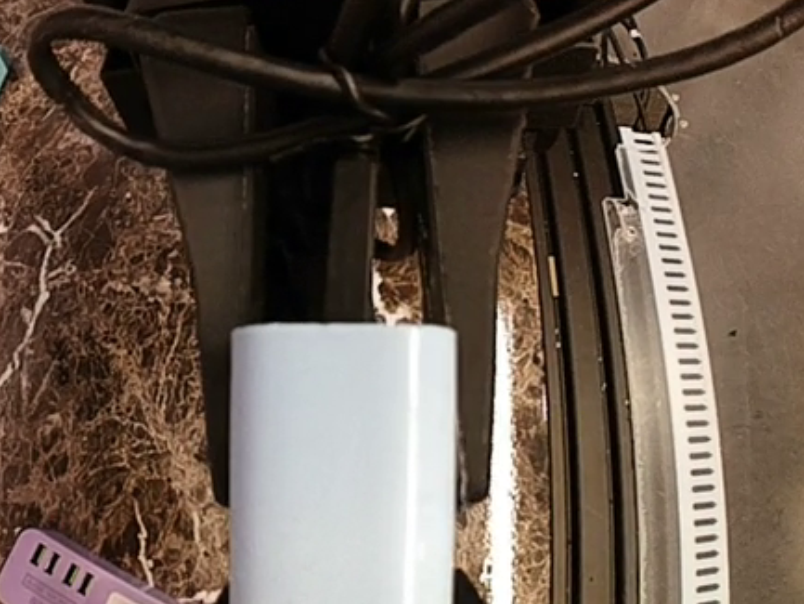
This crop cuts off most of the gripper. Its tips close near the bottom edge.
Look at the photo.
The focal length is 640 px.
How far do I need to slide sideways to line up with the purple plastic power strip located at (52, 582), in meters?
My estimate is 0.151 m to the left.
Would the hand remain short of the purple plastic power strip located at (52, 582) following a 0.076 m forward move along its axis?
Yes.
